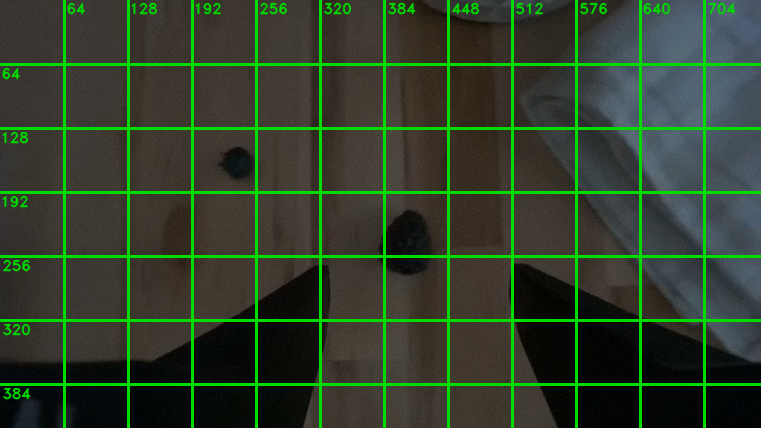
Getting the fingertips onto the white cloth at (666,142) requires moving 10 cm right, 3 cm up and 5 cm forward.
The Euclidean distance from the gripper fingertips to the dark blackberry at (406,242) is 5 cm.
